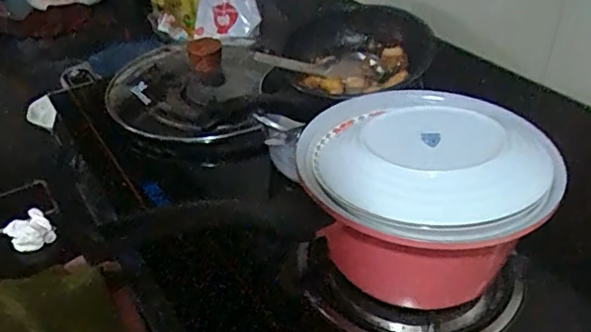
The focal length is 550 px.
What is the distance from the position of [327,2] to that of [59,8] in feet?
2.63

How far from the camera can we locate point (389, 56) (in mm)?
639

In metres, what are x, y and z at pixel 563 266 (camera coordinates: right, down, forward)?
(0.234, 0.087, 0.484)

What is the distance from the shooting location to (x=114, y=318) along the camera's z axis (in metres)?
0.58

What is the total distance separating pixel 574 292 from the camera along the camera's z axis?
47.9 centimetres

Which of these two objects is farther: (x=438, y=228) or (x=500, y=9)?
(x=500, y=9)

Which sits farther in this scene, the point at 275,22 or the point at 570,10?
the point at 275,22

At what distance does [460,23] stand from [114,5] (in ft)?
3.68

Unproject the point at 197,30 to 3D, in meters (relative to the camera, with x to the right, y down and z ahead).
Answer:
(-0.203, -0.280, 1.145)

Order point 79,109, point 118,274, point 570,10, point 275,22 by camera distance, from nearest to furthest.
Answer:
1. point 570,10
2. point 118,274
3. point 79,109
4. point 275,22

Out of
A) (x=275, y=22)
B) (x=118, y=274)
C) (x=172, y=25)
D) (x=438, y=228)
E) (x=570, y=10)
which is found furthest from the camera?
(x=172, y=25)

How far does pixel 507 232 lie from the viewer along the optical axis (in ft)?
1.19

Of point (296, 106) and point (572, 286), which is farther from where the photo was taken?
point (296, 106)

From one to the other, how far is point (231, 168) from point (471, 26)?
341 millimetres

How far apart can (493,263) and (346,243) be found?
106 mm

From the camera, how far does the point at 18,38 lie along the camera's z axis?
1427 mm

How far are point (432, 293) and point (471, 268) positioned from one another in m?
0.05

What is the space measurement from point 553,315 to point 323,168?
0.24m

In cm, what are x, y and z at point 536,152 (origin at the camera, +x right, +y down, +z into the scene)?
(17.6, -1.0, 40.6)

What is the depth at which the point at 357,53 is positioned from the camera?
2.143ft

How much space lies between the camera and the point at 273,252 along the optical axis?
0.61 m

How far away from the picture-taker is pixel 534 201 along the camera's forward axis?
36.8 cm

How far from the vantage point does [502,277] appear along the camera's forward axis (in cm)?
49.7
